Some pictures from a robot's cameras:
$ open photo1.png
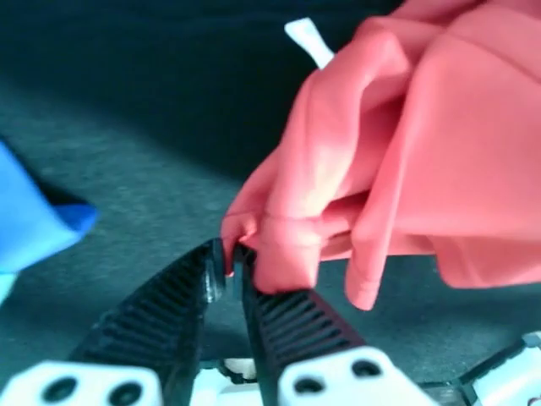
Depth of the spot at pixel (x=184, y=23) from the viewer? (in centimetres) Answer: around 13.1 cm
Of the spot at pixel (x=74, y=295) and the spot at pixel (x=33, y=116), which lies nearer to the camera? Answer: the spot at pixel (x=33, y=116)
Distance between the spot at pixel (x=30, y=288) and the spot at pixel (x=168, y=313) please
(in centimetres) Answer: around 13.3 cm
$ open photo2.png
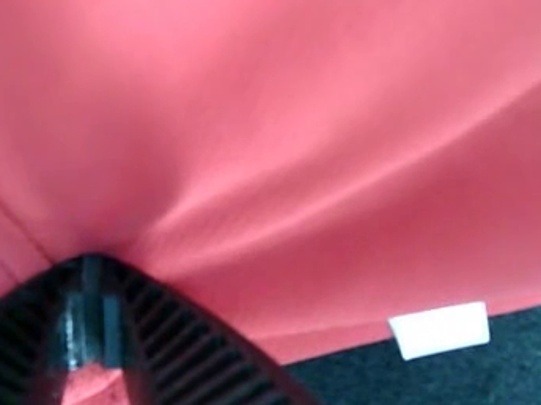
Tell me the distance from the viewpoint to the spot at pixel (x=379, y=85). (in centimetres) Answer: around 11.7 cm
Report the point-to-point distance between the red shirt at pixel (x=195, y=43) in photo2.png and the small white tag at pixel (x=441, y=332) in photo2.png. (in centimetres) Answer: around 7.6 cm
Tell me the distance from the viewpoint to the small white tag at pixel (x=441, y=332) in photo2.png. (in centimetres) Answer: around 14.8 cm
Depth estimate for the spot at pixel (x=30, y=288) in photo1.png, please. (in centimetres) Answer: around 19.0 cm
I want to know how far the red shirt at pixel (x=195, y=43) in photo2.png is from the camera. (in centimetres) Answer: around 11.1 cm
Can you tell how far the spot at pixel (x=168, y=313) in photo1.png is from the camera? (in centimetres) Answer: around 9.4 cm
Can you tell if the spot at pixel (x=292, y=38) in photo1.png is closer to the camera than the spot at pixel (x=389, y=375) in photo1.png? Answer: no
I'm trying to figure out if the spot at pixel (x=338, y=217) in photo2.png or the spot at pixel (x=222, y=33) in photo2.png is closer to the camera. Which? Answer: the spot at pixel (x=222, y=33) in photo2.png
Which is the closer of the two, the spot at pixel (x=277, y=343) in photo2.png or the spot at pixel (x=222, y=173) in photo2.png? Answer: the spot at pixel (x=222, y=173) in photo2.png
